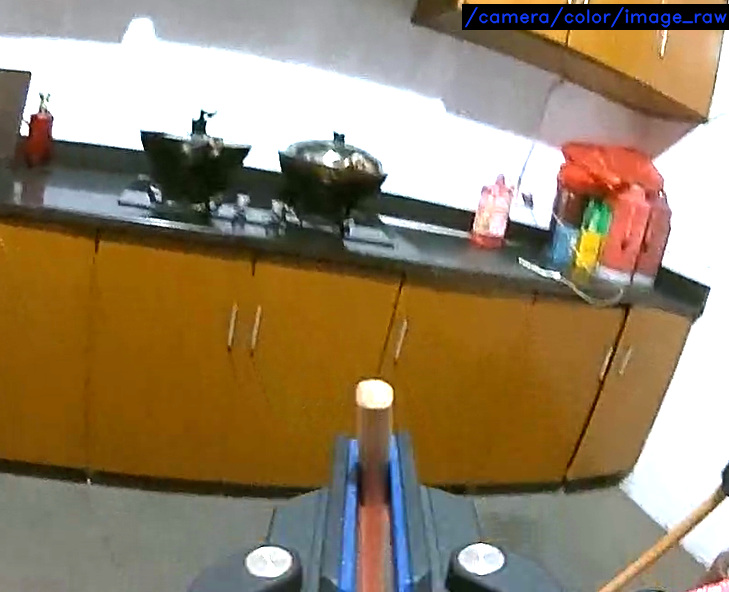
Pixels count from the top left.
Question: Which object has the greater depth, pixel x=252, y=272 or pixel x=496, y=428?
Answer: Pixel x=496, y=428.

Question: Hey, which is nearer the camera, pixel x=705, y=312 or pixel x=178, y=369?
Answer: Pixel x=178, y=369.

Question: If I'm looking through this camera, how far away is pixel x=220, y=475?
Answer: 146 centimeters.

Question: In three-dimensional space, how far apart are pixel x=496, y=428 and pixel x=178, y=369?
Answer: 95 centimeters.

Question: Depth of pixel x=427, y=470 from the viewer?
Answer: 165 centimeters.

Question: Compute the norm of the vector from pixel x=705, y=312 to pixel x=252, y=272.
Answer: 155 centimeters.

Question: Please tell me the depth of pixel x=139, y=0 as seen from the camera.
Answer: 149 centimeters.

